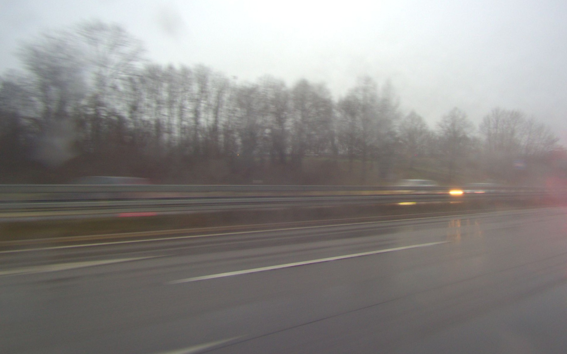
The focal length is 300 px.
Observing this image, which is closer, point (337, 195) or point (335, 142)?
point (337, 195)

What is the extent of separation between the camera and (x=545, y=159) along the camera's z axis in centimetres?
1913

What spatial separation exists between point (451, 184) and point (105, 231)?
631 inches

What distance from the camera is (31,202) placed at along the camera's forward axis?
24.2 feet

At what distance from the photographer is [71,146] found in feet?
95.4

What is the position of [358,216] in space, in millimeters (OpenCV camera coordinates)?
(2780, 1415, 11128)

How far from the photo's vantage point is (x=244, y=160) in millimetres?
48569

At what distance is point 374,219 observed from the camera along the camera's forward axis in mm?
10967

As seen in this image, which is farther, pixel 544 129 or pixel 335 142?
pixel 335 142

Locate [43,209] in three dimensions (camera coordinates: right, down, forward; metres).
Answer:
(-5.85, 0.77, 7.49)

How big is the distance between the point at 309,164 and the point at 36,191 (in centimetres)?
3227

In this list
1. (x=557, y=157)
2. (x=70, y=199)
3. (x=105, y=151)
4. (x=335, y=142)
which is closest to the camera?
(x=70, y=199)

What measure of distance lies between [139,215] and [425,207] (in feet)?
39.6

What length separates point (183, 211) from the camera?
10286mm

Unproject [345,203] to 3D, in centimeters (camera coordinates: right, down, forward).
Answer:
(281, 115, 1368)

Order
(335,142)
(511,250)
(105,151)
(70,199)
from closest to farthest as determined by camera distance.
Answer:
(70,199) < (511,250) < (105,151) < (335,142)

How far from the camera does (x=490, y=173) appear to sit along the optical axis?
21.1 m

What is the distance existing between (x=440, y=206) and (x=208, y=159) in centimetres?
2619

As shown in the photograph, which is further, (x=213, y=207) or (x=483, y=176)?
(x=483, y=176)

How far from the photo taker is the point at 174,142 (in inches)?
1580

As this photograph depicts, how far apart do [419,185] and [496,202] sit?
372 inches

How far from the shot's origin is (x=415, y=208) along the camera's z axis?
44.0 ft

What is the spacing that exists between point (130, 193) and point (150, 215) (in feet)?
2.72
